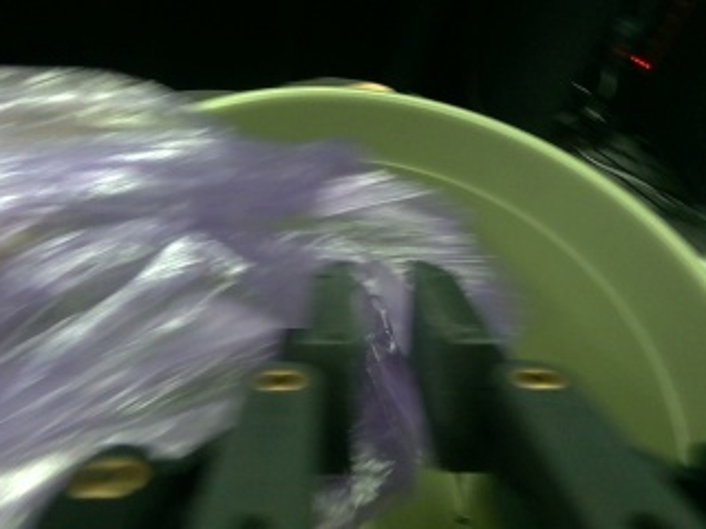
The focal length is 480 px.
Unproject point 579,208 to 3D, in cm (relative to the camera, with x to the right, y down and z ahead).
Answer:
(9.1, -2.3, 19.6)

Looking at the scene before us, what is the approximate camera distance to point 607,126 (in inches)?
73.41

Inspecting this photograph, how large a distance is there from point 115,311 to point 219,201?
1.93 inches

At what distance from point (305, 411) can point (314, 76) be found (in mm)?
1575

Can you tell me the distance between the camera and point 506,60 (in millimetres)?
1470

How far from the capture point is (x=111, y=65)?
1.16 m

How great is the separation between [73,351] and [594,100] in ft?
6.33

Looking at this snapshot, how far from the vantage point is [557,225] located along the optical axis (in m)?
0.20

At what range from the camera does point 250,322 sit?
107 millimetres

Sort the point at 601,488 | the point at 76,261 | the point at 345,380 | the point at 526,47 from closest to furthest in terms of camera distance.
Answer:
1. the point at 601,488
2. the point at 345,380
3. the point at 76,261
4. the point at 526,47

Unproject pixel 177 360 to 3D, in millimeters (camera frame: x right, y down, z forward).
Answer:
(-35, 19, 96)

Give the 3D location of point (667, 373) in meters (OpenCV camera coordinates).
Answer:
(0.108, 0.038, 0.167)

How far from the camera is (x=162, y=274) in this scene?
0.11 meters

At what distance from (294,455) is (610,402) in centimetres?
16.2

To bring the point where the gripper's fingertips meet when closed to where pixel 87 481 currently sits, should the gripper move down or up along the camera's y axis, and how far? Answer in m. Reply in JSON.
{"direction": "down", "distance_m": 0.019}

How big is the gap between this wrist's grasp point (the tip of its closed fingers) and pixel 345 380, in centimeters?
3.9

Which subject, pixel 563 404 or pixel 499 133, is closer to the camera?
pixel 563 404

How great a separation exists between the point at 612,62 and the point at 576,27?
1.286 ft

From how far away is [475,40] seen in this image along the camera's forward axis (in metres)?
1.48

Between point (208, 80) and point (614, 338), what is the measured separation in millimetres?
1365

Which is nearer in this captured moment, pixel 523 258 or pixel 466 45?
pixel 523 258

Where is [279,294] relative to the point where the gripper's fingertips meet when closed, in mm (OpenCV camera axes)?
(-24, 1, 5)

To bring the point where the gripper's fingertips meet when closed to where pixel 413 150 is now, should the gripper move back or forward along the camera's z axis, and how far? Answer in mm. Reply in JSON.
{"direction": "forward", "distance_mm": 106}

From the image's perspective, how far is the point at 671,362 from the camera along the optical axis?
6.57 inches

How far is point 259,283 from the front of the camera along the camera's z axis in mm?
120

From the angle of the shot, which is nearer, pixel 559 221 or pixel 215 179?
pixel 215 179

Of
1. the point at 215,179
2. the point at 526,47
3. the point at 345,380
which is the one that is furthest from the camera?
the point at 526,47
